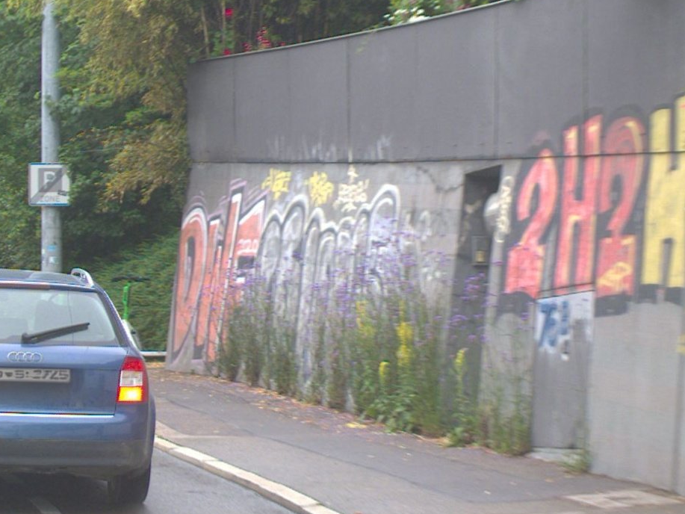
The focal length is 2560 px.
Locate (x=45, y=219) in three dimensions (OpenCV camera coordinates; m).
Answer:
(-4.21, -0.54, 36.27)

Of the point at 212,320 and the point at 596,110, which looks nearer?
the point at 596,110

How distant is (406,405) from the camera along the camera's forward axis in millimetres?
21396

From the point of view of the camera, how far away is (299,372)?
25.9 meters

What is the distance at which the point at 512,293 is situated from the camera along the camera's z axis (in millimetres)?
19539

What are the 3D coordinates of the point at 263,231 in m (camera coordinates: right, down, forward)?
(-0.88, -0.27, 28.43)

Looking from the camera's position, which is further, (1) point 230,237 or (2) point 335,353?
(1) point 230,237

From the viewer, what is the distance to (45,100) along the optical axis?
128ft

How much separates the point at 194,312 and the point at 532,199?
1185 cm

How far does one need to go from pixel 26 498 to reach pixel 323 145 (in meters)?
12.6

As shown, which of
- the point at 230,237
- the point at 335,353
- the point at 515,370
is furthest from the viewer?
the point at 230,237

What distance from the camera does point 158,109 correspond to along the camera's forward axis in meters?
37.2

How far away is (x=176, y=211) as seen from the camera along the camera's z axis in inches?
1474

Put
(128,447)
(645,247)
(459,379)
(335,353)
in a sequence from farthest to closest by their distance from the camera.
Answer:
(335,353) > (459,379) > (645,247) > (128,447)

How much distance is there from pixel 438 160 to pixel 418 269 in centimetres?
95

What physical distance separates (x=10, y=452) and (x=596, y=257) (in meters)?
5.15

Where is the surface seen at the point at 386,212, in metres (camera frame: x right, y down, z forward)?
(0.41, -0.41, 23.85)

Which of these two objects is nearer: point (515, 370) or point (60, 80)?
point (515, 370)

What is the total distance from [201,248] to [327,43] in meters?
4.94

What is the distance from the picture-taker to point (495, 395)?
771 inches

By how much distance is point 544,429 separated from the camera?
18.4 meters

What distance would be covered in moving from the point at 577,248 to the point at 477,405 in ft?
8.19

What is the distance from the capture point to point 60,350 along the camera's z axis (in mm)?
14372
